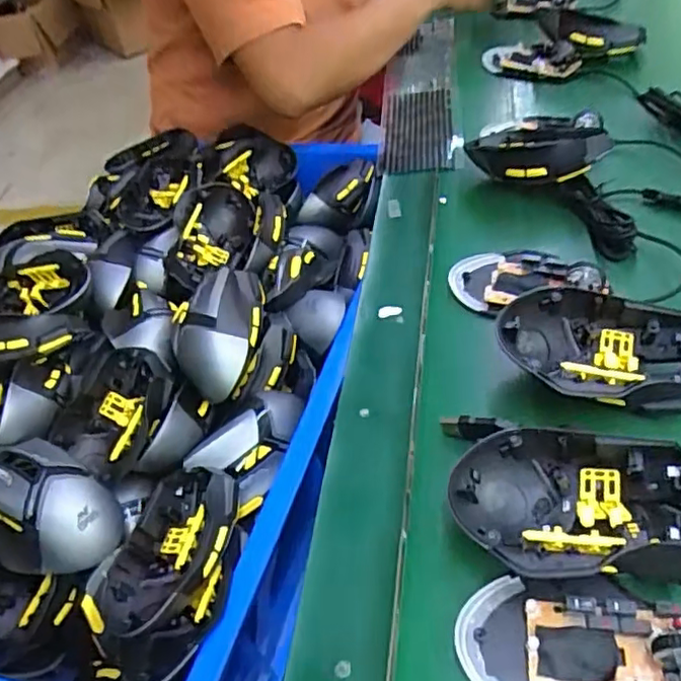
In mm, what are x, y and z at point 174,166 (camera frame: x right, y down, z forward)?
(-182, -191, 705)

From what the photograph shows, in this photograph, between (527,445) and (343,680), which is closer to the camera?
(343,680)

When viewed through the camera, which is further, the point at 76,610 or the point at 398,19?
the point at 398,19

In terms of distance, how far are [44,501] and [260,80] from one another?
0.51 m

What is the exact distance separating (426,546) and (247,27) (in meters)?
0.55

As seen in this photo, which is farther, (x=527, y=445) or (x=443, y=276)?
(x=443, y=276)

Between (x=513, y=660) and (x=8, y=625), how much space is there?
0.35m

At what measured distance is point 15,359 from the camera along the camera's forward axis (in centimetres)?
52.5

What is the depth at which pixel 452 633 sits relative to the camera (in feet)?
0.99

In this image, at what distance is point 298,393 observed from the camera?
0.53 metres

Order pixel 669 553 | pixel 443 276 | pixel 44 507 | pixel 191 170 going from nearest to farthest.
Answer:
pixel 669 553
pixel 44 507
pixel 443 276
pixel 191 170

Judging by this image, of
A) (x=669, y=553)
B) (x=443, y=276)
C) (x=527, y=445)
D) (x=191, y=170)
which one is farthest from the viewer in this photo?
(x=191, y=170)

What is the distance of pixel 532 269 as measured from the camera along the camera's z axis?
0.46m

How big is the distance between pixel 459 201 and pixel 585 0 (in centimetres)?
41.7

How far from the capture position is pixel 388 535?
13.78 inches

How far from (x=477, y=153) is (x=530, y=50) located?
0.24 metres

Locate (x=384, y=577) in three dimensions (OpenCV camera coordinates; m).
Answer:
(0.023, 0.125, 0.331)

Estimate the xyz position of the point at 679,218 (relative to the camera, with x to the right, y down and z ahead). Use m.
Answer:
(0.261, -0.094, 0.487)

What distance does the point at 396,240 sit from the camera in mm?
526

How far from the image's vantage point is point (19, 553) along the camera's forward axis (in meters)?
0.41

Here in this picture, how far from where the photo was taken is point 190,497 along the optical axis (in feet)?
1.49

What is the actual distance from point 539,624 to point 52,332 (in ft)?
1.39

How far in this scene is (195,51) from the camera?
29.64 inches
